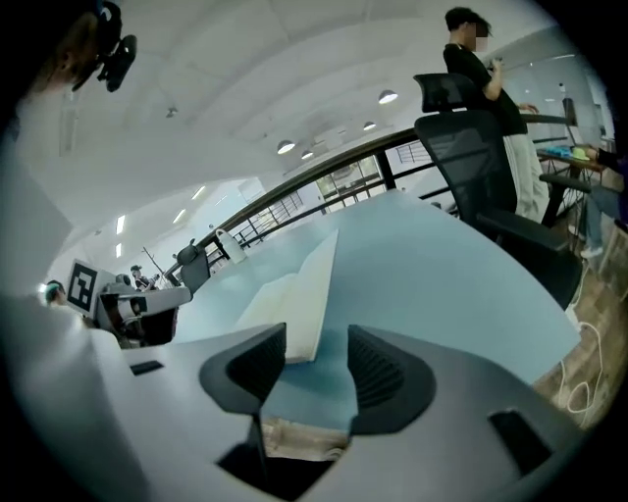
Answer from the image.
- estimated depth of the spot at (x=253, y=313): 12.0in
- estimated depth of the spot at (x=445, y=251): 8.4in
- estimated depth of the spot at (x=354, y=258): 13.0in
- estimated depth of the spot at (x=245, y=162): 155.8in
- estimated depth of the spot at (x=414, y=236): 11.4in
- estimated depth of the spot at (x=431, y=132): 14.2in
